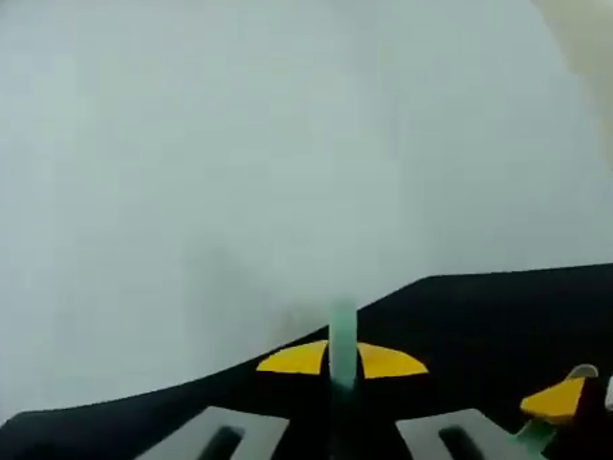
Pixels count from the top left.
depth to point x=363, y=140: 27.6 inches.
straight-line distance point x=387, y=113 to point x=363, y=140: 4.1 inches.
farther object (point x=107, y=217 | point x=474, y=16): Point x=107, y=217.
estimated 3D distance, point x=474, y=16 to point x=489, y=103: 7.2 inches.
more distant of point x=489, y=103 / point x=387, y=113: Point x=387, y=113.
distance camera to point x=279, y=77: 25.2 inches.
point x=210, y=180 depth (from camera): 22.3 inches.
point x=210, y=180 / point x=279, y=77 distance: 12.3 inches.
